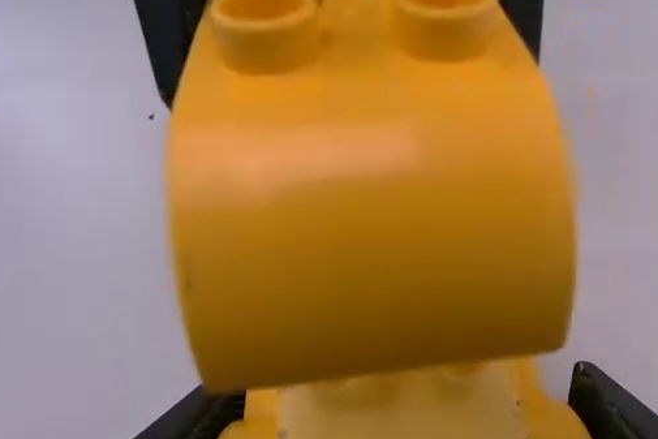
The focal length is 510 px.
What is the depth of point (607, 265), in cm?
13.0
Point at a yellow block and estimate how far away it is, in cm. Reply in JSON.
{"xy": [371, 218], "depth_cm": 4.2}
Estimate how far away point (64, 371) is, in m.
0.109
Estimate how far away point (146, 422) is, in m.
0.103
